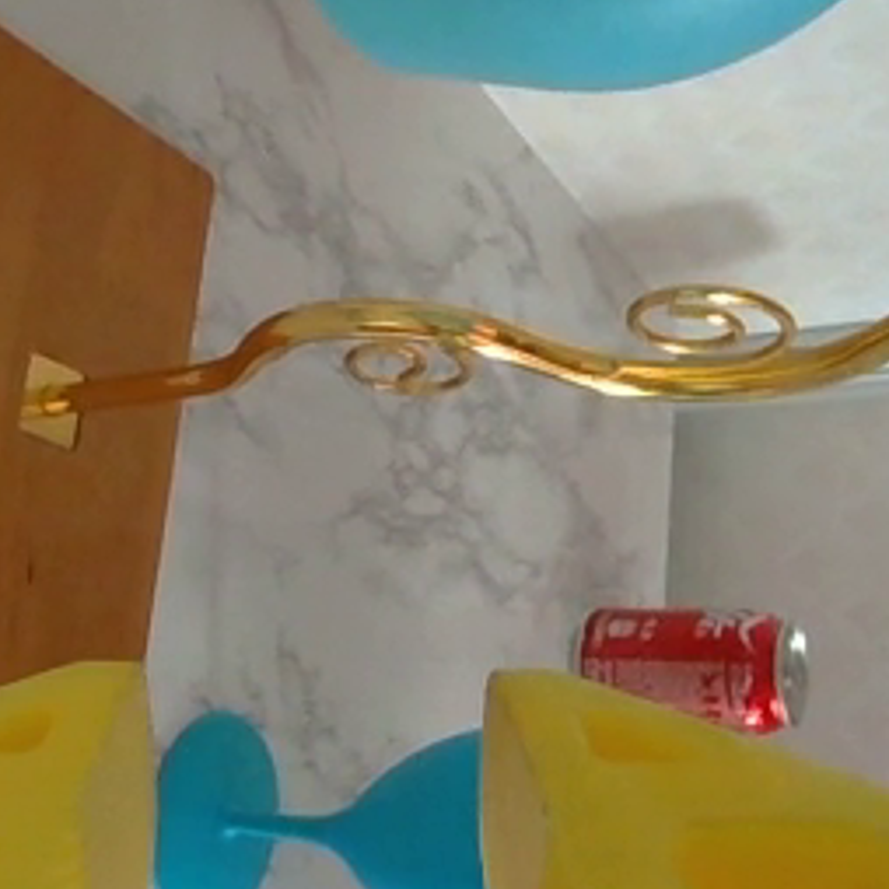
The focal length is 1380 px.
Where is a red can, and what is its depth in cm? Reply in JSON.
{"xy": [722, 666], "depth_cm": 70.7}
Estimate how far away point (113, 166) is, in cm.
46.0
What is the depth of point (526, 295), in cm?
77.2
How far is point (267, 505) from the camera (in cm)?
54.6
